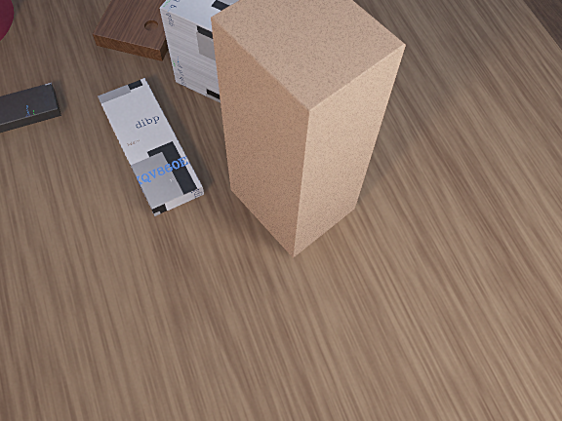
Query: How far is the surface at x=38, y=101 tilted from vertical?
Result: 90 deg.
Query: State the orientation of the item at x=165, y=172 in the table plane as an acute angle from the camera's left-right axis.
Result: 62 deg.
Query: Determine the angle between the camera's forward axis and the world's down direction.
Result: 25 deg.
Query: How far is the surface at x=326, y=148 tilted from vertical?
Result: 0 deg.
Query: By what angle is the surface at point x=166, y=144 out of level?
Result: 0 deg.
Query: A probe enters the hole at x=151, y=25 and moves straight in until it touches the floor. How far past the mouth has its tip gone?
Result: 0.5 cm.
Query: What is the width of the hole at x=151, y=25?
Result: 1.7 cm.
